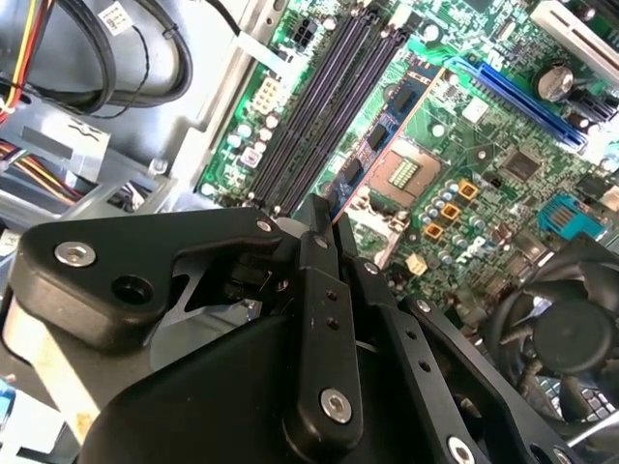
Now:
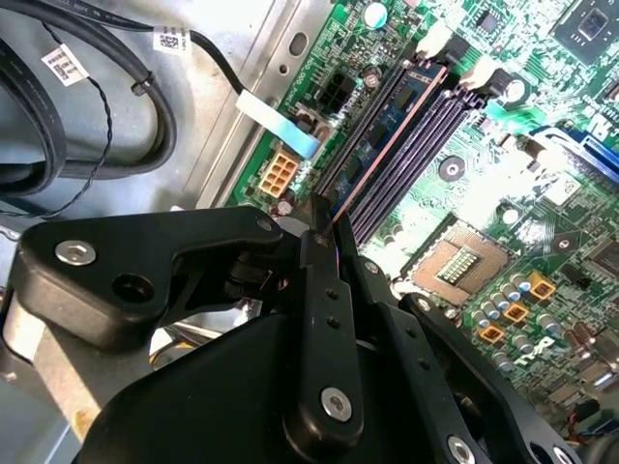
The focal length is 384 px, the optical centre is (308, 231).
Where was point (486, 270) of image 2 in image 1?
[425, 176]
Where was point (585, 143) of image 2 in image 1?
[482, 70]
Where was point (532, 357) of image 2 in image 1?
[469, 255]
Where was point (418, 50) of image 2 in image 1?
[358, 2]
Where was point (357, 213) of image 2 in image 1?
[324, 128]
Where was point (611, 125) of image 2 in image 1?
[504, 58]
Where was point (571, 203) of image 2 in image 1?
[483, 121]
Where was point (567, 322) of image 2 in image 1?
[493, 223]
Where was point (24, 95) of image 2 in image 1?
[93, 34]
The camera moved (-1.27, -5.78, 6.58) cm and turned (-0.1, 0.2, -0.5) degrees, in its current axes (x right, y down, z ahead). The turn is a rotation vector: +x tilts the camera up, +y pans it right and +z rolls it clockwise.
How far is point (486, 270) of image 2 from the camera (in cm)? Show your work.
In image 1: (425, 176)
Lens distortion: small
Corrected for the turn = (425, 176) rotated by (0.1, -0.2, 0.5) degrees = (424, 176)
Parallax in y = 176 - 270 = -94 px
Pixels from centre = 176 - 231 = -55 px
Depth = (focal length * move down - pixels from centre * move ahead) / parallax = (384 * (-5.78) - (-55) * 6.58) / (-94) = (-2219.52 - (-361.9)) / (-94) = -1857.62 / (-94) = 19.8 cm
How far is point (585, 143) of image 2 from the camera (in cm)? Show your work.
In image 1: (482, 70)
Lens distortion: small
Corrected for the turn = (482, 70) rotated by (0.1, -0.2, 0.5) degrees = (482, 71)
Parallax in x = 482 - 585 = -103 px
Pixels from centre = 482 - 308 = 174 px
Depth = (focal length * move right - pixels from centre * move ahead) / parallax = (384 * (-1.27) - 174 * 6.58) / (-103) = (-487.68 - 1144.92) / (-103) = -1632.6 / (-103) = 15.9 cm
